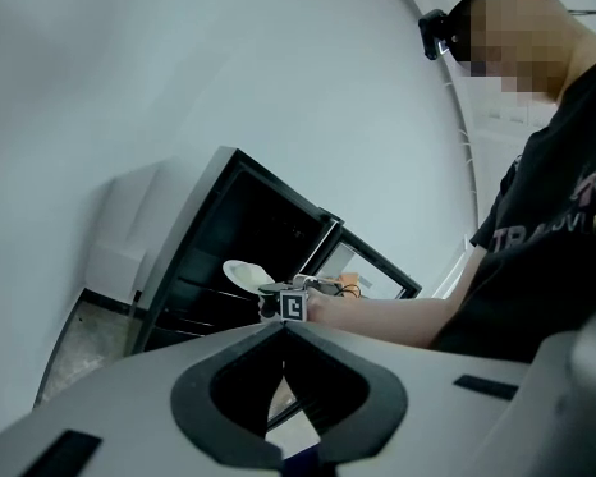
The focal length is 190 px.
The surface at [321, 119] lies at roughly 37.7 inches from the camera.
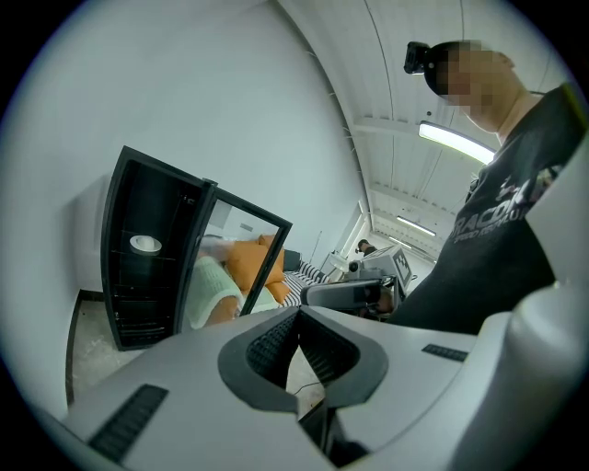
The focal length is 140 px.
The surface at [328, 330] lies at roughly 2.8 inches from the camera.
